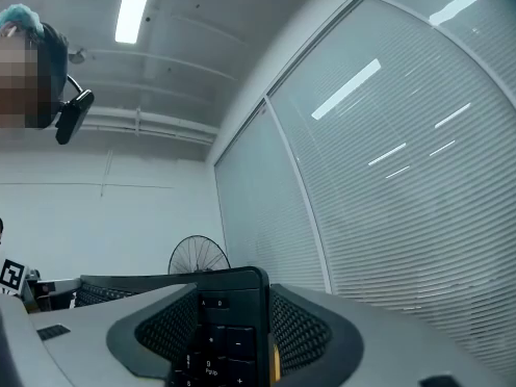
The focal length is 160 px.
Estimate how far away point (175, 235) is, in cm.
161.5
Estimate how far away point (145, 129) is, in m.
1.526
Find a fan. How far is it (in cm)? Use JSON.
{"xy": [195, 254], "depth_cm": 133.0}
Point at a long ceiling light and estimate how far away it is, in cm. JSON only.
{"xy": [323, 110], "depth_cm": 74.3}
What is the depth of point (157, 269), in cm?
139.6
